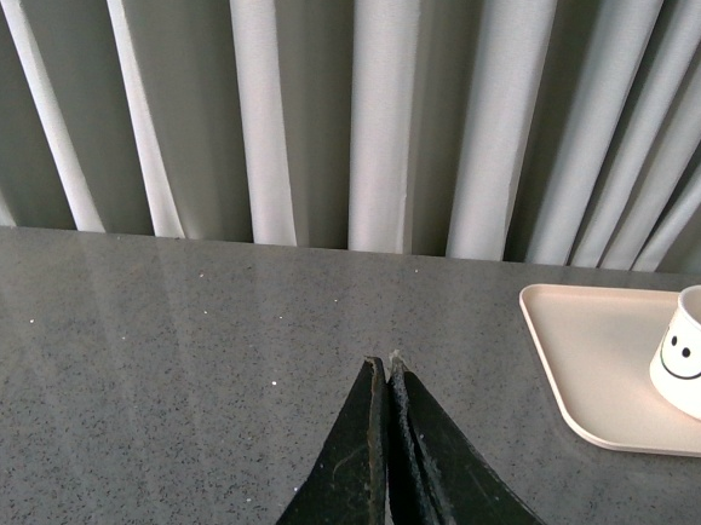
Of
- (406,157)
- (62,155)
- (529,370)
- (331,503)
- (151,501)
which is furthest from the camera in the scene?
(62,155)

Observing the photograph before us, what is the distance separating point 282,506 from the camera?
0.327 metres

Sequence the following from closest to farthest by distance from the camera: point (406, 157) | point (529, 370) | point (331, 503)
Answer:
point (331, 503) < point (529, 370) < point (406, 157)

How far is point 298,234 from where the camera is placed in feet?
2.111

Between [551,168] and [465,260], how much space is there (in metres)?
0.151

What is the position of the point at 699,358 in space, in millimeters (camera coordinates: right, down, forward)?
(276, 76, 385)

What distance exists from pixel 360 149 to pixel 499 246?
221mm

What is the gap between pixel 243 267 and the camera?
60.1cm

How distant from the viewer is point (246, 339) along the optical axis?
1.582 ft

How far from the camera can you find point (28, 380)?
0.423m

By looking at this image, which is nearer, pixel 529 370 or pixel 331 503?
pixel 331 503

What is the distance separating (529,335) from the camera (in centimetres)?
50.4

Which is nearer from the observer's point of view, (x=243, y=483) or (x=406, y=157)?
(x=243, y=483)

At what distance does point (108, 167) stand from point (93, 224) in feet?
0.284

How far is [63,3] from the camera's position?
0.519 m

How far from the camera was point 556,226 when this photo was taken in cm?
60.4

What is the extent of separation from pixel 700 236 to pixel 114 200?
77.2cm

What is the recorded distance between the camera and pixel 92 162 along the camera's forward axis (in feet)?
2.018

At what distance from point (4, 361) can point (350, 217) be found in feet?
1.362

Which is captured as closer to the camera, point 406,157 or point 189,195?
point 406,157

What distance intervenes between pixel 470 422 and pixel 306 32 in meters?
0.425

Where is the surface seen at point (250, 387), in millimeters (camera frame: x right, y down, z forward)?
(-89, 111, 424)

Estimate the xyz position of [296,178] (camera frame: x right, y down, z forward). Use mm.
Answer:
(-67, -104, 596)
